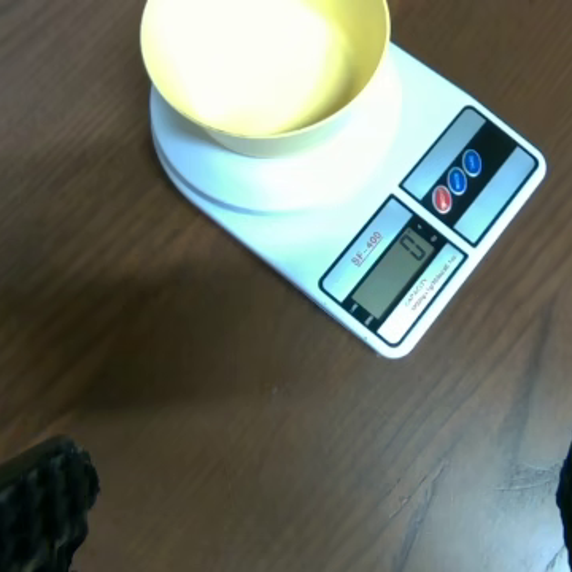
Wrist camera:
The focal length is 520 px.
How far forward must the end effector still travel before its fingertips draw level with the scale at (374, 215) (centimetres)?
About 20.5 cm
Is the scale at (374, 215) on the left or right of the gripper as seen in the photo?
Right
